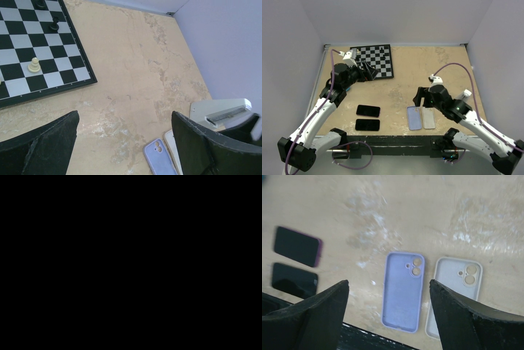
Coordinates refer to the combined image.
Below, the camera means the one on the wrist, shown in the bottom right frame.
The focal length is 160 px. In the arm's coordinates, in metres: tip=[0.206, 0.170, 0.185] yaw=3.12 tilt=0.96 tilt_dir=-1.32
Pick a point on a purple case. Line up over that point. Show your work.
Purple case: pixel (402, 291)
Spot straight below the gripper: (419, 286)
Offset right in the image: about -0.034 m
Offset up in the image: about -0.011 m
Image right, in the arm's axes = (cos(yaw), sin(yaw)) = (cos(3.12), sin(3.12)) = (-1.000, 0.022)
Image up, in the arm's axes = (-sin(yaw), cos(yaw)) = (-0.022, -1.000)
Move = offset right * image right + offset up * image up = -0.034 * (-1.000, 0.022) + (-0.011) * (-0.022, -1.000) = (0.034, 0.010) m
Target = tip + move = (0.206, 0.170) + (0.034, 0.010) = (0.240, 0.180) m
Length of the move = sqrt(0.034^2 + 0.010^2) = 0.035 m
Lined up to begin with (within 0.02 m)? 0.035 >= 0.02, so no
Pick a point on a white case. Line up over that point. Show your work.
White case: pixel (459, 285)
Spot straight below the gripper: (419, 286)
Offset right in the image: about 0.070 m
Offset up in the image: about 0.003 m
Image right, in the arm's axes = (cos(yaw), sin(yaw)) = (cos(3.12), sin(3.12)) = (-1.000, 0.022)
Image up, in the arm's axes = (-sin(yaw), cos(yaw)) = (-0.022, -1.000)
Move = offset right * image right + offset up * image up = 0.070 * (-1.000, 0.022) + 0.003 * (-0.022, -1.000) = (-0.070, -0.001) m
Target = tip + move = (0.206, 0.170) + (-0.070, -0.001) = (0.136, 0.169) m
Length of the move = sqrt((-0.070)^2 + (-0.001)^2) = 0.070 m
Lined up to begin with (within 0.02 m)? 0.070 >= 0.02, so no
